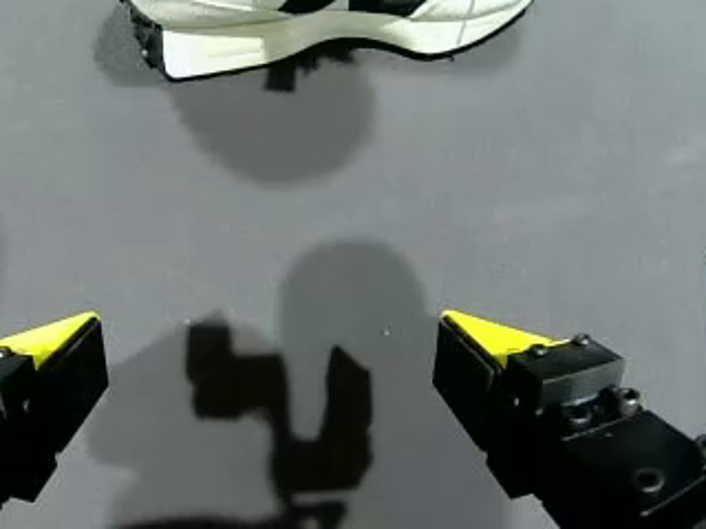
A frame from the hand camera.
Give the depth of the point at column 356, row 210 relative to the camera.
In this image, the depth of the point at column 356, row 210 is roughly 24.4 centimeters.
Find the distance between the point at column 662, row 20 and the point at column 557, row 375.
The distance from the point at column 662, row 20 to the point at column 557, row 375 is 41.6 centimeters.
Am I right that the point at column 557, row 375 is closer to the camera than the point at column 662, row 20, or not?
yep
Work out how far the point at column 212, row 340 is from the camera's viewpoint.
The point at column 212, row 340 is at a depth of 22.1 centimeters.
